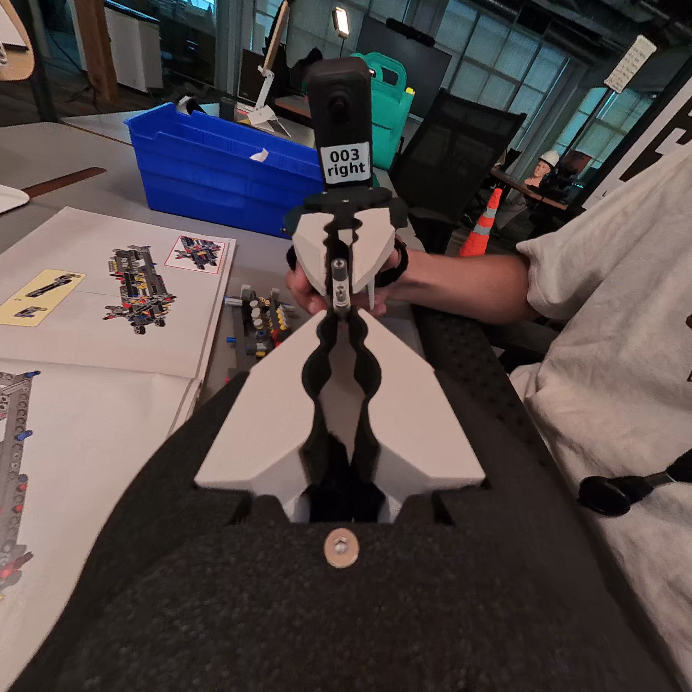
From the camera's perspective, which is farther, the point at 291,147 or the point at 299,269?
the point at 291,147

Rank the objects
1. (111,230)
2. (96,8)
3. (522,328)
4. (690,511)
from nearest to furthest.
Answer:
(690,511), (111,230), (522,328), (96,8)

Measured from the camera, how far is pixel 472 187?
3.629 feet

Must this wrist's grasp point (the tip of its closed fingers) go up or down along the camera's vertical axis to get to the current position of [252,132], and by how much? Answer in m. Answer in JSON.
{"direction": "up", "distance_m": 0.372}

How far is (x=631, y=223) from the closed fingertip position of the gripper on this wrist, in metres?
0.34

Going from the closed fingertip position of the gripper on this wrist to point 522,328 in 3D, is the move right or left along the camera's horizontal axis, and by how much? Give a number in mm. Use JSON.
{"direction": "right", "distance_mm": 319}

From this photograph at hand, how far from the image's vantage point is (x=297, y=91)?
140.88 inches

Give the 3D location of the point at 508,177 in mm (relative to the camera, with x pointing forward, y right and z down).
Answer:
(3272, 1826, -1899)

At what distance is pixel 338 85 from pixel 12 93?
4051mm

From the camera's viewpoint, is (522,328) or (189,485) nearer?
(189,485)

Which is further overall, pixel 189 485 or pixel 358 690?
pixel 189 485

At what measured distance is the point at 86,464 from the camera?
0.547 ft

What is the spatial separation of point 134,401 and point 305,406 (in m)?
0.17

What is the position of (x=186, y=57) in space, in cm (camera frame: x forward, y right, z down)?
(460.0, -253.3, -457.1)

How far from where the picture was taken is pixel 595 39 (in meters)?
4.49

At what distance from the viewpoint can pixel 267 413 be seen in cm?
8.1

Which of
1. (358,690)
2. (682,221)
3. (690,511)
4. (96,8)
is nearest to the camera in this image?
(358,690)

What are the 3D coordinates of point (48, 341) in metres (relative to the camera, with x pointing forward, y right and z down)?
(0.219, -0.224, -0.003)

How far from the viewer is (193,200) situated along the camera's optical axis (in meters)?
0.41

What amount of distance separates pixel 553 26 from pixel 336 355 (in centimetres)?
741.4

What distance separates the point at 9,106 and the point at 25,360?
11.806ft

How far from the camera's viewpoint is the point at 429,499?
60 mm

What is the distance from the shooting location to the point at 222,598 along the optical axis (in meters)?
0.04

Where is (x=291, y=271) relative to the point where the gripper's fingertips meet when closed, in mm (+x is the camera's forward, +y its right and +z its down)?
(80, -44, -45)

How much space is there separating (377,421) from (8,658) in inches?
7.21

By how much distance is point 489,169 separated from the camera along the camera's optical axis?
1.07m

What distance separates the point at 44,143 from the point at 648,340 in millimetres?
841
